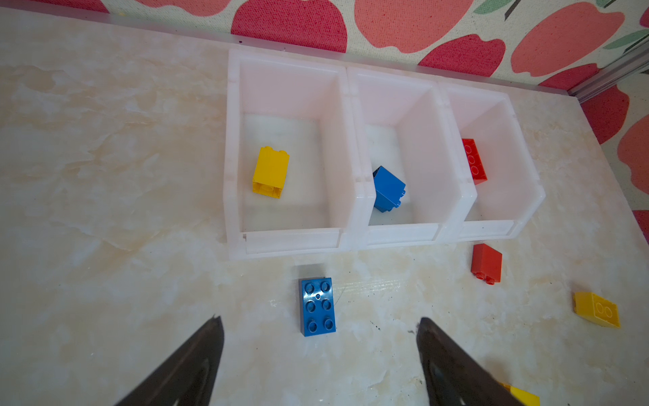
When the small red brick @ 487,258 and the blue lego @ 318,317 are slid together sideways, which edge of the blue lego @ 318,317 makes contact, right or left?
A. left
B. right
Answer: B
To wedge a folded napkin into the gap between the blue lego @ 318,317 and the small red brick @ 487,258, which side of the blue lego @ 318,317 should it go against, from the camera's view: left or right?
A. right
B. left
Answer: A
